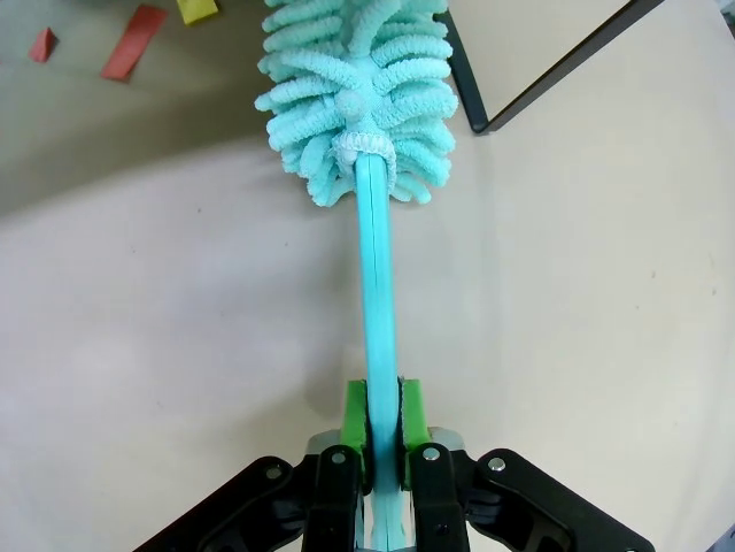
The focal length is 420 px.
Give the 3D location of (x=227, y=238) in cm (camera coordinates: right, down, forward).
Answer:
(-6.8, -2.1, 18.9)

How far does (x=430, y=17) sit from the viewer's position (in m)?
0.128

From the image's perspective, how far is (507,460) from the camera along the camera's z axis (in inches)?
3.86

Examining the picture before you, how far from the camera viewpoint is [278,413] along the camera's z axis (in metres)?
0.190

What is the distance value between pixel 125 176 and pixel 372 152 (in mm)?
135

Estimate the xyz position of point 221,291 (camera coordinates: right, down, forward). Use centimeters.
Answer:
(-7.1, 0.4, 18.7)

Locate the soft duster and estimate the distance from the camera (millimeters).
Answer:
(356, 91), 124 millimeters

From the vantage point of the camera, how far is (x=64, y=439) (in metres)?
0.166

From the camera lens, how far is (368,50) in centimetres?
12.2

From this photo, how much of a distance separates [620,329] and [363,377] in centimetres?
16.5

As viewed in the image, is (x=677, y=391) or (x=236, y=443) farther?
(x=677, y=391)

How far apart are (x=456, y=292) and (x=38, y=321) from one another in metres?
0.221

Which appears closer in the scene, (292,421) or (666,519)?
(292,421)

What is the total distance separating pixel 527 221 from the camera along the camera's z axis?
0.219 metres

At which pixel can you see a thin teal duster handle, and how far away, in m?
(378,289), 0.129 m

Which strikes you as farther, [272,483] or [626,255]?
[626,255]

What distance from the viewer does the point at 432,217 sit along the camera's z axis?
0.684ft

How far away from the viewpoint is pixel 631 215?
0.236 meters

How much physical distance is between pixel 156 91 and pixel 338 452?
19.6 cm
